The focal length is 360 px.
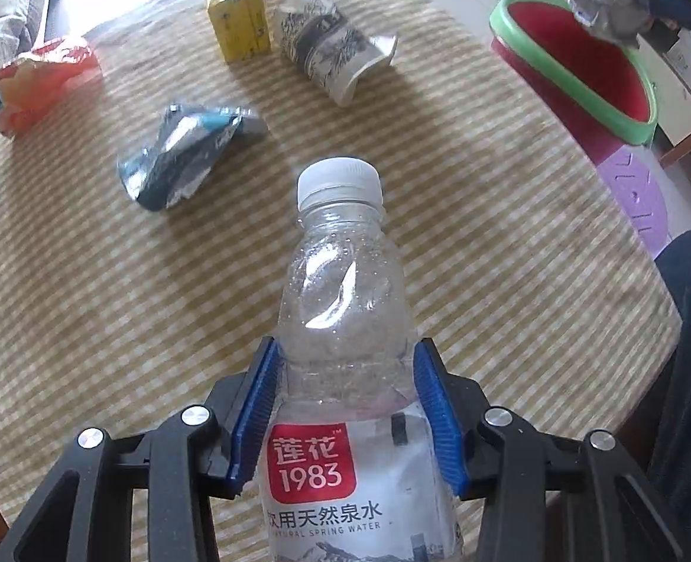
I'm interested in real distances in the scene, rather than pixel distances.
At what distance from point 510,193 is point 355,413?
0.606 feet

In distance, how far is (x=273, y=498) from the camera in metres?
0.08

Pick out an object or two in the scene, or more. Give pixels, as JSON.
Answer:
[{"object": "water bottle", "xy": [348, 333]}]

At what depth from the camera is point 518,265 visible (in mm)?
205

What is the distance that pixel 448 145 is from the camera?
0.22m

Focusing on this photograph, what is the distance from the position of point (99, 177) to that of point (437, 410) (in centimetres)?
24.3

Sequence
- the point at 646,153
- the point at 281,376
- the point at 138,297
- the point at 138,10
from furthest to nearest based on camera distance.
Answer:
the point at 646,153 → the point at 138,10 → the point at 138,297 → the point at 281,376

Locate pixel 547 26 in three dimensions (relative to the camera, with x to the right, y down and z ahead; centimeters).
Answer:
(29.2, -36.0, 36.5)

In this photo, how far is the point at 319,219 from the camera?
135 millimetres

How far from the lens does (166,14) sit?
23.8 centimetres

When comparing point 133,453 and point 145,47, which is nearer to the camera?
point 133,453

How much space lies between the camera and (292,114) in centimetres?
21.7

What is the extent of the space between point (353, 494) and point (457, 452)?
0.096 ft

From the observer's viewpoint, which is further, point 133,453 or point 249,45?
point 249,45

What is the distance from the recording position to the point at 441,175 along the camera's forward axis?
21.4cm

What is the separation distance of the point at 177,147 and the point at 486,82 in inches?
8.92

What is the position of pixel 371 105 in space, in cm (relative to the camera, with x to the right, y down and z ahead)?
(1.7, -11.7, 22.3)

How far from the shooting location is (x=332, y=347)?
0.11 meters
